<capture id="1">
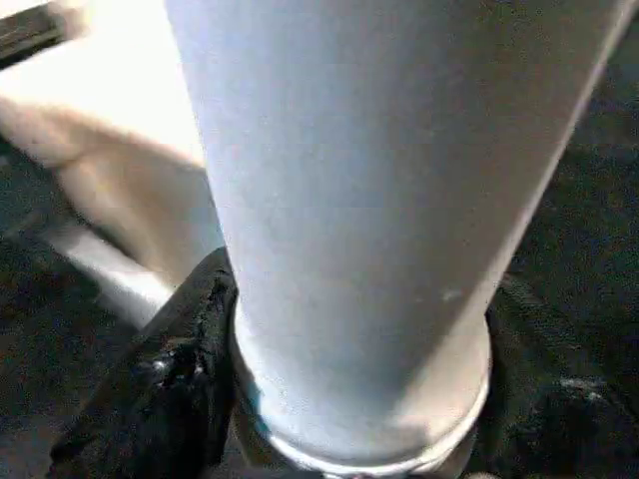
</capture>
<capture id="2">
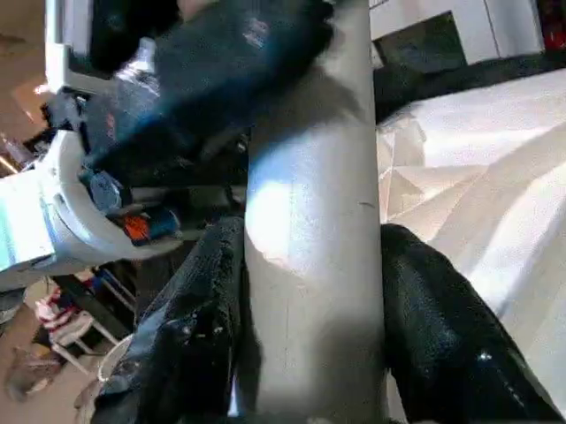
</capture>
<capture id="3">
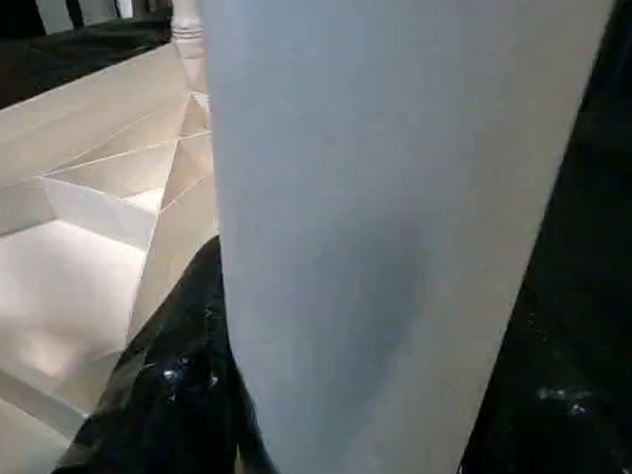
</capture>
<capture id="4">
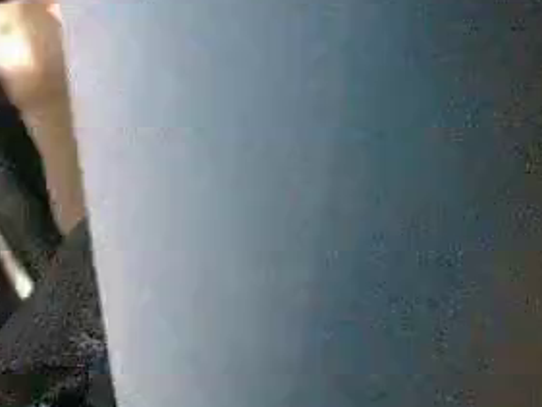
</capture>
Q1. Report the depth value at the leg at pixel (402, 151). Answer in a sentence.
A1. Its depth is about 1.8 in.

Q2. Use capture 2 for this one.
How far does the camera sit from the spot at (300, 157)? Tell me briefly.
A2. Close to 3.7 in.

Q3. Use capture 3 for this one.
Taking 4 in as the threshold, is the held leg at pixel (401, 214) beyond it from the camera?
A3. No.

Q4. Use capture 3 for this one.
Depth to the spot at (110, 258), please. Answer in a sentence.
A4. The camera is 10.5 in from the spot at (110, 258).

